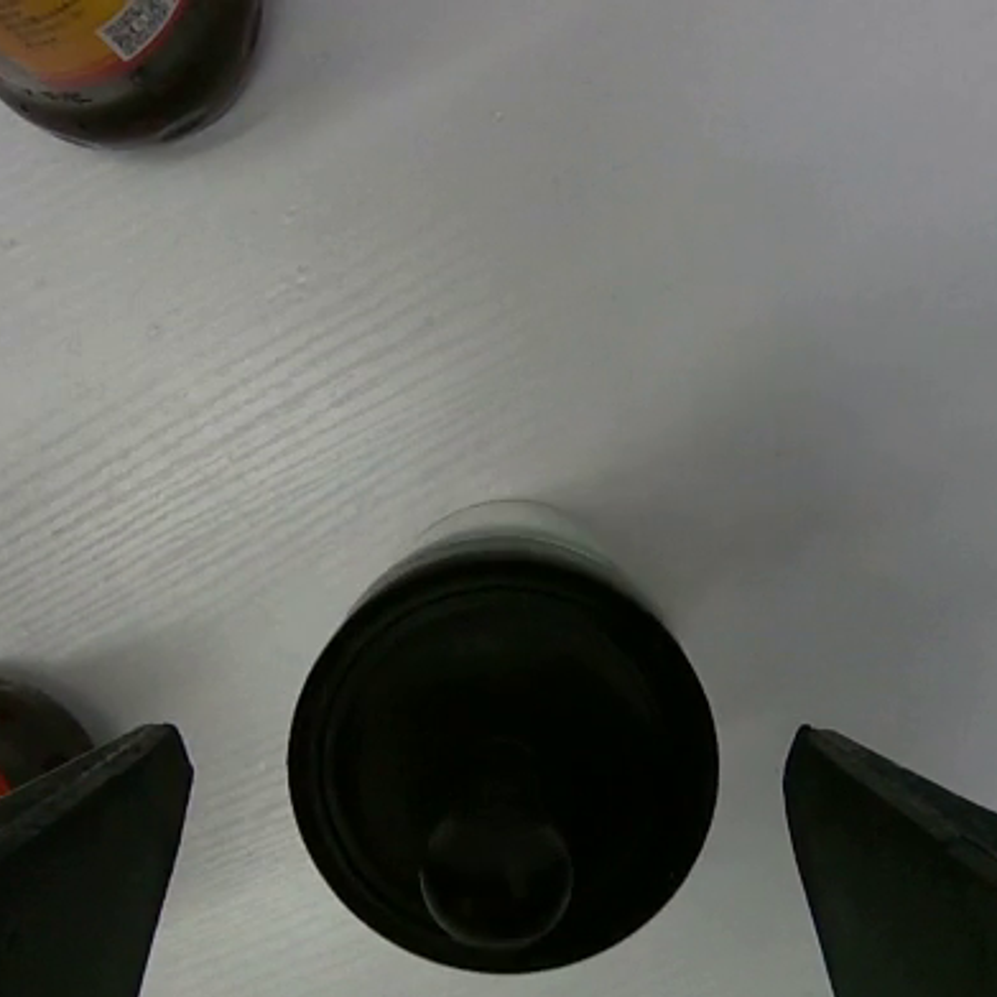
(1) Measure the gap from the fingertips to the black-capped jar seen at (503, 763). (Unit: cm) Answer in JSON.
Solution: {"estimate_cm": 2.6}
